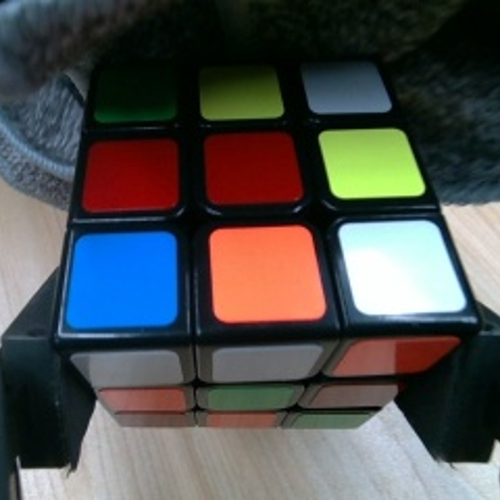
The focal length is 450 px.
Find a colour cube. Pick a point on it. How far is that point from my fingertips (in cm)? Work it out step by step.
Where the fingertips would meet: pixel (234, 284), depth ≈ 11.2 cm
Colour cube: pixel (263, 296), depth ≈ 6.7 cm
Ahead = object depth − fingertip depth = 6.7 − 11.2 = -4.5 cm
Right of the fingertips ≈ 0.1 cm
Down from the fingertips ≈ -0.2 cm
Straight-line distance = √(ahead² + right² + down²) = √((-4.5)² + 0.1² + (-0.2)²) = 4.5 cm
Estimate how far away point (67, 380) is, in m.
0.070
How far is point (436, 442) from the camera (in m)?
0.073
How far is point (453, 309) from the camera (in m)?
0.065
